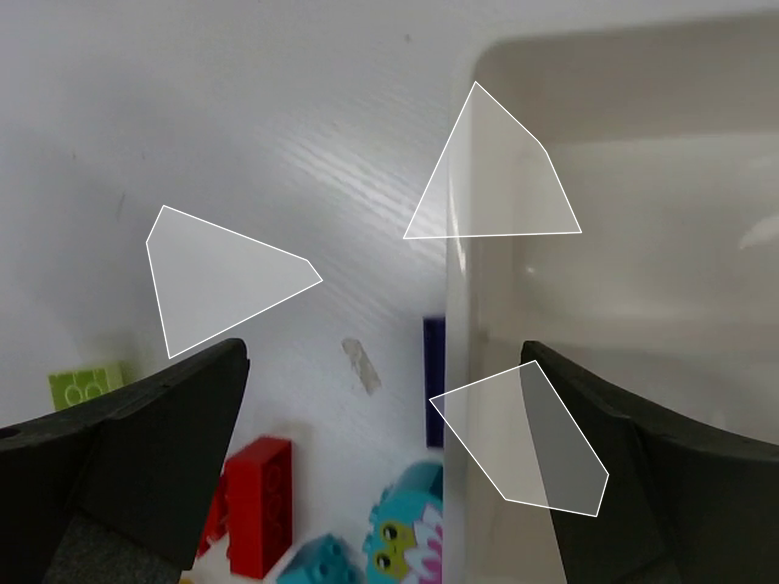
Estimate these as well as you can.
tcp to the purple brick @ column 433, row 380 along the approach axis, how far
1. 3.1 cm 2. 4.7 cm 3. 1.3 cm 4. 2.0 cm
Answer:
1
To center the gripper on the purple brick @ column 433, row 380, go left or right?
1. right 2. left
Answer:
1
